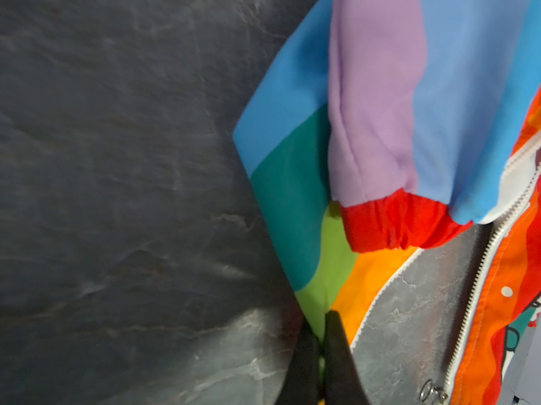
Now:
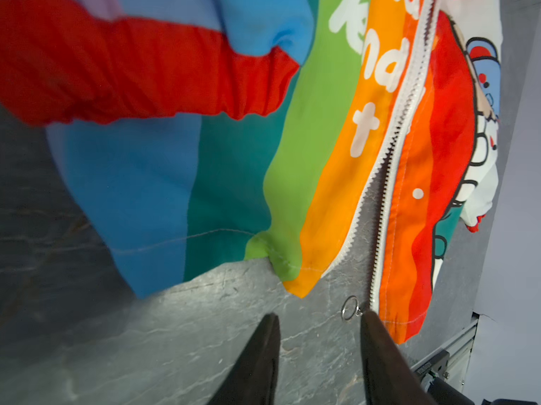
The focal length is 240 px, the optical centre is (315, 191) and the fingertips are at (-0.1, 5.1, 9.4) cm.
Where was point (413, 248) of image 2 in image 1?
[492, 340]
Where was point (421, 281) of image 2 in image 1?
[496, 373]
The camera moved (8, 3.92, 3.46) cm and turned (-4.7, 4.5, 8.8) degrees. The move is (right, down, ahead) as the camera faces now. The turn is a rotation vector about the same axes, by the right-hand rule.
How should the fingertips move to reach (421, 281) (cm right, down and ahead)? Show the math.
Match in image 1: (496, 373)
Lens distortion: small
Corrected for the turn = (496, 373) rotated by (4.7, -4.5, -8.8) degrees = (481, 310)
Parallax in x = 481 − 421 = 60 px
Pixels from centre = 481 − 315 = 166 px
Depth = (focal length × move right − pixels from centre × move ahead) ÷ parallax = (240 × 8 − 166 × 3.46) ÷ 60 = (1920 − 574.36) ÷ 60 = 1345.64 ÷ 60 = 22.4 cm
Right of the camera ≈ 9.9 cm
Down from the camera ≈ 7.9 cm
Offset = (right, down, depth) − fingertips = (9.9, 7.9, 22.4) − (-0.1, 5.1, 9.4) = (10.0, 2.8, 13.0) cm
Between the fingers? no
